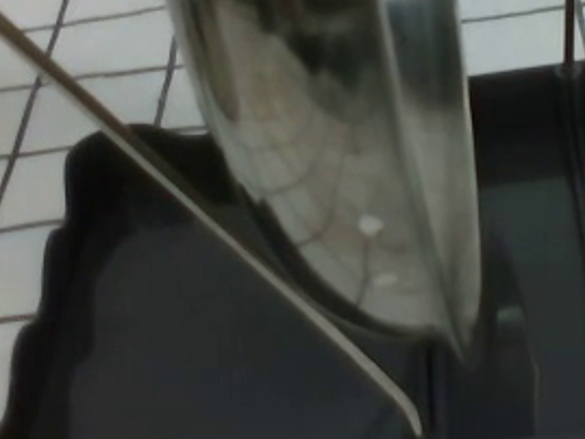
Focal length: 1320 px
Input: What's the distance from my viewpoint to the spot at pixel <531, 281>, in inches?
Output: 14.5 inches
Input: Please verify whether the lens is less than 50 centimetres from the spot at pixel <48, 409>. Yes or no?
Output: yes
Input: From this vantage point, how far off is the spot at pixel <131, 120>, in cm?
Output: 46.3 centimetres
